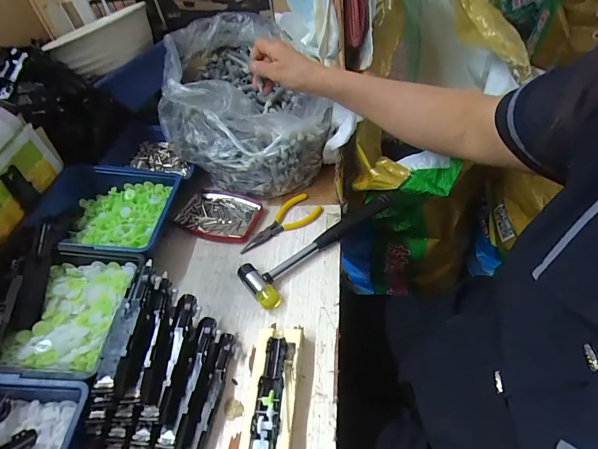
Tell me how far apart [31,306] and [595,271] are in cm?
49.3

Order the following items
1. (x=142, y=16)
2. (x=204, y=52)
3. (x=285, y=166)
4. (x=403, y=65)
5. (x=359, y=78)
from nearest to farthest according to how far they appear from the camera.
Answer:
1. (x=359, y=78)
2. (x=285, y=166)
3. (x=142, y=16)
4. (x=204, y=52)
5. (x=403, y=65)

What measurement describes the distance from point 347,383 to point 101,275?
1.088ft

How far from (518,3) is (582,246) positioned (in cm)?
185.4

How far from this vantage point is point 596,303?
194 millimetres

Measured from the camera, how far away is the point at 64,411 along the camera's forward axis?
31.6 cm

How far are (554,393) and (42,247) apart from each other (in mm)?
504

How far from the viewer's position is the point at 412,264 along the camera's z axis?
0.683m

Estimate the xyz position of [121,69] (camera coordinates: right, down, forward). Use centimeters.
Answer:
(-28.8, -25.2, 56.7)

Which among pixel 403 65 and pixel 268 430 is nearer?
pixel 268 430

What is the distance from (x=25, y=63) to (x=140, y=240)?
0.276 meters

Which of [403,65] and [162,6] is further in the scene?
[403,65]

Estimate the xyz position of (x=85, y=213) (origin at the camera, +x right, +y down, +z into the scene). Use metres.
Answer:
(-0.307, -0.015, 0.501)

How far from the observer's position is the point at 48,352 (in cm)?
34.9

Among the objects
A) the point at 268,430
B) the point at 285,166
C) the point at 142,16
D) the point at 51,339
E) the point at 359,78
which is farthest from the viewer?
the point at 142,16

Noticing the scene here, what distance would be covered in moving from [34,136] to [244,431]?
1.423 feet

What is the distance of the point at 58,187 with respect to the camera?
1.595 ft

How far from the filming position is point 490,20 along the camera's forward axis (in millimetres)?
547

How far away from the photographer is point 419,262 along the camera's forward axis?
67.3 centimetres

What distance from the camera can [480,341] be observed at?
0.303 metres

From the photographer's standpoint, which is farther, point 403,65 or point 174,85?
point 403,65

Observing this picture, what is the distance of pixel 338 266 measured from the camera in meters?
0.444

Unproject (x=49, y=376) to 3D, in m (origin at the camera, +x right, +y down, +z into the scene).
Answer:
(-0.230, 0.140, 0.321)
